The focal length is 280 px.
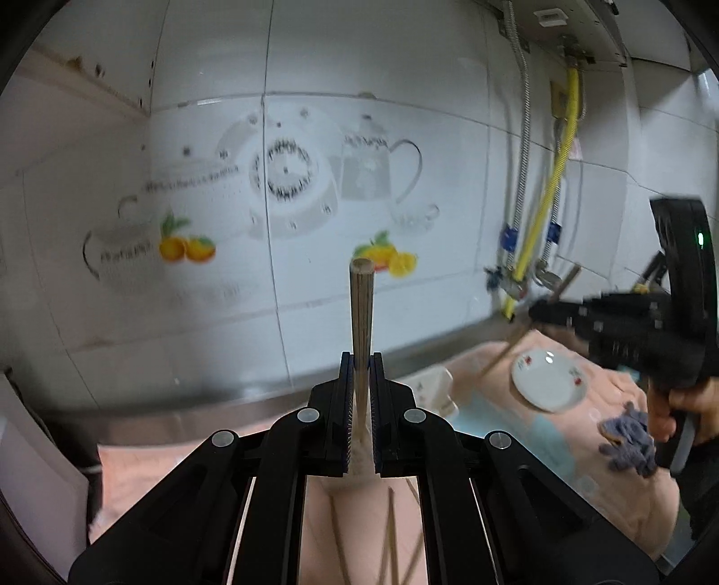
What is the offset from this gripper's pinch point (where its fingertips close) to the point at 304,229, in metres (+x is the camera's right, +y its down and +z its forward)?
(-0.065, -0.103, 0.169)

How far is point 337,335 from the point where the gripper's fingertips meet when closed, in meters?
0.253

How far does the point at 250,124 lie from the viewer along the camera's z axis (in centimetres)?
22.6

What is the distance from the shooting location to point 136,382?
26.9 cm

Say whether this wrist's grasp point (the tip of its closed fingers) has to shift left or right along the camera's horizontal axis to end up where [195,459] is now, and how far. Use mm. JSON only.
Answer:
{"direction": "left", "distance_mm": 41}

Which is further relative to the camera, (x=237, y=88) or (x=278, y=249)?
(x=278, y=249)

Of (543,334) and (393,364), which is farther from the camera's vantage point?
(543,334)

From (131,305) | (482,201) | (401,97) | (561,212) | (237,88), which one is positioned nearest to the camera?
(237,88)

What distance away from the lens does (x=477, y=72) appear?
295mm

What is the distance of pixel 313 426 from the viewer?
0.233 feet

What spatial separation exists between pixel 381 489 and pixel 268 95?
501 millimetres

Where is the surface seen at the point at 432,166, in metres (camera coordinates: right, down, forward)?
(0.094, -0.166, 0.334)

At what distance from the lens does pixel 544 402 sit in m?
0.420

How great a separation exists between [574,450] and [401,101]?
60.5 centimetres

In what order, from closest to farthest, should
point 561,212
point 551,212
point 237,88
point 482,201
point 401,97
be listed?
point 237,88
point 401,97
point 482,201
point 551,212
point 561,212

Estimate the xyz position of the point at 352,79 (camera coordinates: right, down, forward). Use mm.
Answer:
(-11, -237, 245)

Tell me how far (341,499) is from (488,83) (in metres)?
0.649

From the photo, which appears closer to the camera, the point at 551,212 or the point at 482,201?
the point at 482,201

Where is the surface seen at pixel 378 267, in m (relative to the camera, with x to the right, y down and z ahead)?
(0.021, -0.032, 0.362)

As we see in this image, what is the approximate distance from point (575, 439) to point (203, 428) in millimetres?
615

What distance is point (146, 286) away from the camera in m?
0.240

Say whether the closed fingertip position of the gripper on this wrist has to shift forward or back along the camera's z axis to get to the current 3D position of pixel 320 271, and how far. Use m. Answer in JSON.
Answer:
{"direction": "forward", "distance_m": 0.199}

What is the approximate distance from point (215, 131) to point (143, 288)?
0.185 meters

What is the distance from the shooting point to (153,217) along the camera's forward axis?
0.715 feet

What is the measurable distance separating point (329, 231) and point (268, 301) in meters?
0.109

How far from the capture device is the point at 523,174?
35.6 centimetres

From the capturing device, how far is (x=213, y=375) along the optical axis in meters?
0.319
